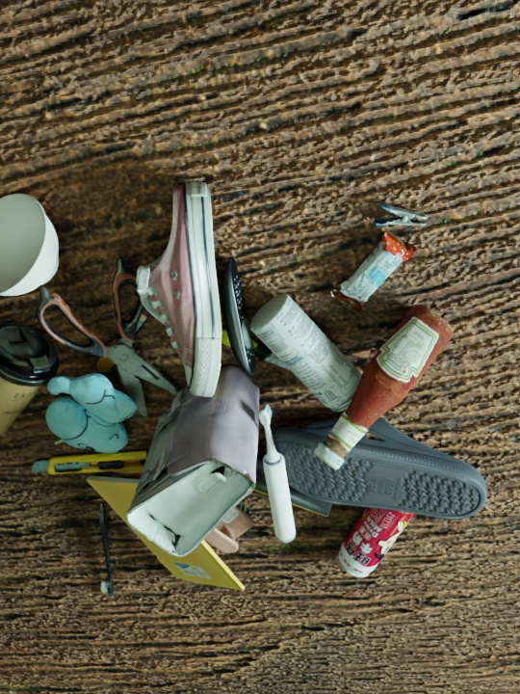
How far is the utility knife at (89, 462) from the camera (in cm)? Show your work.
Opposite edges: (33, 463), (144, 462)
Physical span across the line of sight ≈ 14.4 cm
Span in the image = √((144 − 33)² + (463 − 462)²) = 111 px
Focal length ≈ 880 px
Distance from the camera = focal length × physical span ÷ span in the image = 880 × 14.4 ÷ 111 = 114.2 cm
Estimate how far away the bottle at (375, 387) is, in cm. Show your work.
Opposite edges: (436, 315), (323, 462)
Physical span across the line of sight ≈ 20.9 cm
Span in the image = √((436 − 323)² + (462 − 315)²) = 185 px
Distance from the camera = focal length × physical span ÷ span in the image = 880 × 20.9 ÷ 185 = 99.4 cm
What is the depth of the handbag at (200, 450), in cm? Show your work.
Opposite edges: (236, 367), (171, 554)
Physical span across the line of sight ≈ 22.7 cm
Span in the image = √((236 − 171)² + (554 − 367)²) = 198 px
Distance from the camera = focal length × physical span ÷ span in the image = 880 × 22.7 ÷ 198 = 100.9 cm
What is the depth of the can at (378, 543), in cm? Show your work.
Opposite edges: (394, 510), (348, 574)
Physical span across the line of sight ≈ 10.2 cm
Span in the image = √((394 − 348)² + (574 − 510)²) = 79 px
Distance from the camera = focal length × physical span ÷ span in the image = 880 × 10.2 ÷ 79 = 113.6 cm
